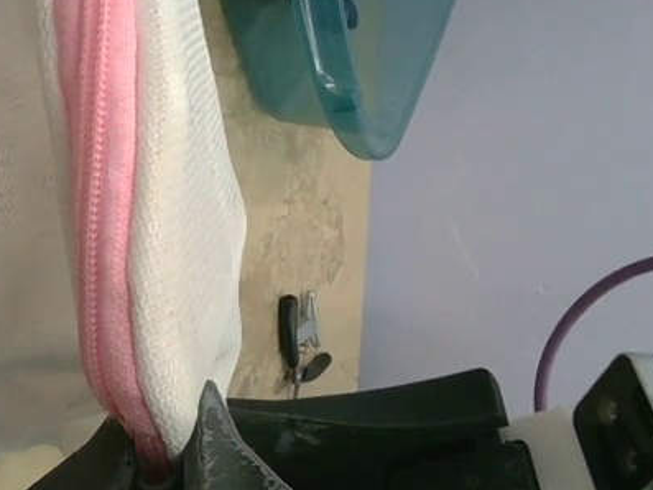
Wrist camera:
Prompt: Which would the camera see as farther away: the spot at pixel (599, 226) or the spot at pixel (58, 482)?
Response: the spot at pixel (599, 226)

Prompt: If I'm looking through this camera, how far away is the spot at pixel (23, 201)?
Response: about 0.113 m

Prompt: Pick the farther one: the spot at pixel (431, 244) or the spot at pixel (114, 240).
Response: the spot at pixel (431, 244)

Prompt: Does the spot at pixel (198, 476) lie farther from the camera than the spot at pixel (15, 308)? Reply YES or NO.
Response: NO

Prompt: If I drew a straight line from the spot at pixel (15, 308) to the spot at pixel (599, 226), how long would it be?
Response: about 0.675 m

